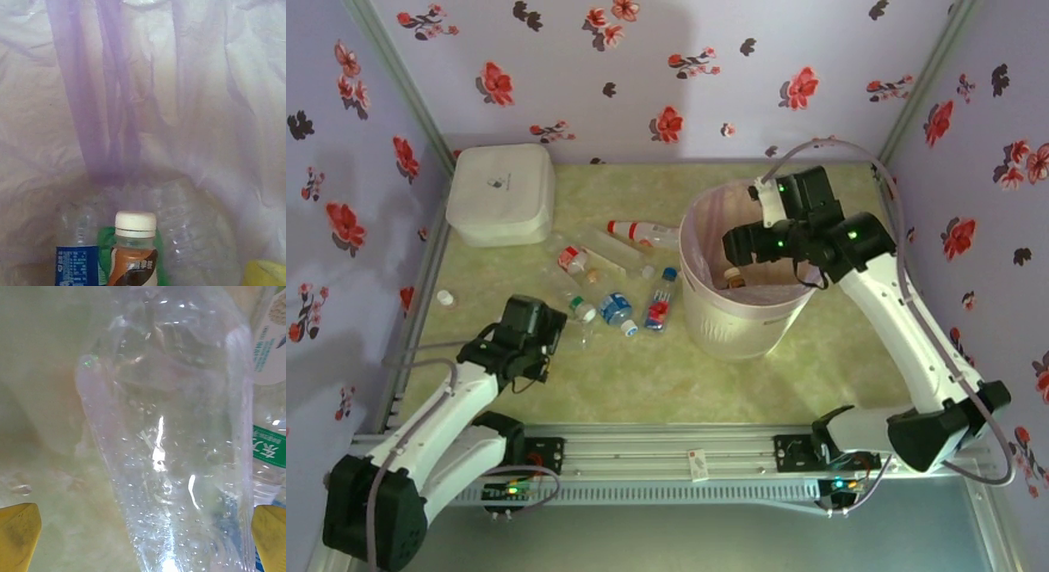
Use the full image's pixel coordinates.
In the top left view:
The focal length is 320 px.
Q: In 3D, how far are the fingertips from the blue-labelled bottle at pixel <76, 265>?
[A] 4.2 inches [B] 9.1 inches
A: [B] 9.1 inches
